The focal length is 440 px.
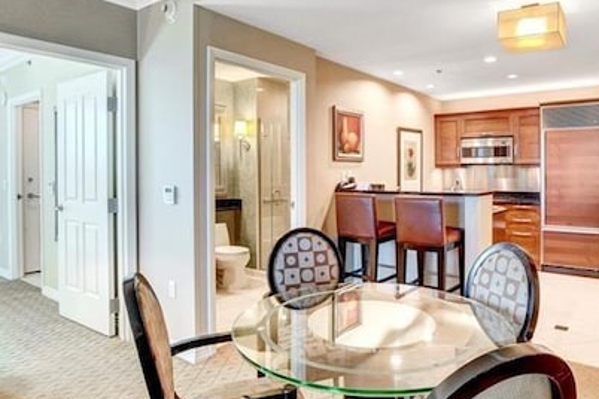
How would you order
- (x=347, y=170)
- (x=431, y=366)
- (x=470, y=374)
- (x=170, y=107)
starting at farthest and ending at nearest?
(x=347, y=170) → (x=170, y=107) → (x=431, y=366) → (x=470, y=374)

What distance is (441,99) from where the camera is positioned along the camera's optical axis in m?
6.43

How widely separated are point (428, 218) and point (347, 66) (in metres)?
2.04

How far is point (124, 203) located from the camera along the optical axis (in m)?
3.42

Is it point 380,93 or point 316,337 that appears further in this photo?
point 380,93

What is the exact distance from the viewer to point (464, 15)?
3.05 metres

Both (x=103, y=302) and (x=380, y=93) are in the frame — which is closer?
(x=103, y=302)

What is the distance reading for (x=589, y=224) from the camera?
480 cm

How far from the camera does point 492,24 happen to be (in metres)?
3.21

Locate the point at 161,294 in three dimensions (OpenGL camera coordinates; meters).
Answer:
(-0.98, -0.68, -3.35)

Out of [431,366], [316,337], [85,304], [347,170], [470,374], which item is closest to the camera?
[470,374]

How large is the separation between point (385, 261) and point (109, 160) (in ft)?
8.50

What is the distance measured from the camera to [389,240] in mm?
3987

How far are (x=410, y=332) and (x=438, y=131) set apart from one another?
5.13 meters

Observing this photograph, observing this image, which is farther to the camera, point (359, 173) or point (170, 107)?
point (359, 173)

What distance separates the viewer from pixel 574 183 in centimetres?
488

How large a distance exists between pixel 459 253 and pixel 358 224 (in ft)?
3.07

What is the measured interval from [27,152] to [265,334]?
4746 millimetres

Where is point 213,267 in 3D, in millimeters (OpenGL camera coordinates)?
(-588, -475, -3205)

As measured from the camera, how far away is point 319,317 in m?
2.10

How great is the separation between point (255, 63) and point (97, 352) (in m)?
2.40

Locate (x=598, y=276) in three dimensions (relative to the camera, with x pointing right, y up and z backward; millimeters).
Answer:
(3453, -886, -4762)

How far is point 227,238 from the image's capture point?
5439 mm
